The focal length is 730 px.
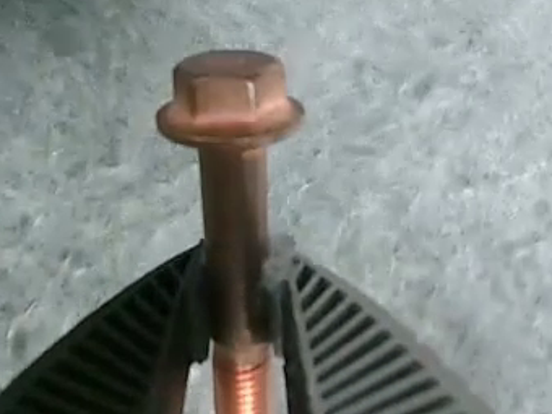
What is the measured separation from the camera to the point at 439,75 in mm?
254

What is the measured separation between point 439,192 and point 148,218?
3.97 inches

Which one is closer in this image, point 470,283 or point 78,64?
point 78,64

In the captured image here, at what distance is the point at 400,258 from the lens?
0.236 m

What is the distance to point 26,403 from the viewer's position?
9.3 centimetres

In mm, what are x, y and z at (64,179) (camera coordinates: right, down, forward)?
(-57, -7, 194)

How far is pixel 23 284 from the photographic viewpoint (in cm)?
18.7

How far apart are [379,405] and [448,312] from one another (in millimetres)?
157

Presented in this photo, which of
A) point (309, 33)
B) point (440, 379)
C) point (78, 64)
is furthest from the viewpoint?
point (309, 33)

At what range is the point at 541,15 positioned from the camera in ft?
0.919

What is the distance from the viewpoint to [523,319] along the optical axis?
0.255 metres

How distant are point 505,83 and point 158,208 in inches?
5.52

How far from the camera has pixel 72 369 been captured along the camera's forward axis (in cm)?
9.9

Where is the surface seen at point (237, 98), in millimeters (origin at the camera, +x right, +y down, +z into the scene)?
(-5, -15, 99)

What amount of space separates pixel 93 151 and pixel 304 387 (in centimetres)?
12.1

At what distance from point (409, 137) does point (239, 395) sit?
0.143 meters

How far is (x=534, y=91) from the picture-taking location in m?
0.273

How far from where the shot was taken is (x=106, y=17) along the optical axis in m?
0.205

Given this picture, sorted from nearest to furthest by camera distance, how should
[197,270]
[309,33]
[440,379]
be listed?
[440,379] < [197,270] < [309,33]

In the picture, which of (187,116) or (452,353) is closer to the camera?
(187,116)

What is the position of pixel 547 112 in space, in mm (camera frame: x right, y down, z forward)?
(101, -35, 274)

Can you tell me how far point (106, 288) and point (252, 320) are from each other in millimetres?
86

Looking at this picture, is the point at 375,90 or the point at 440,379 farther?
the point at 375,90
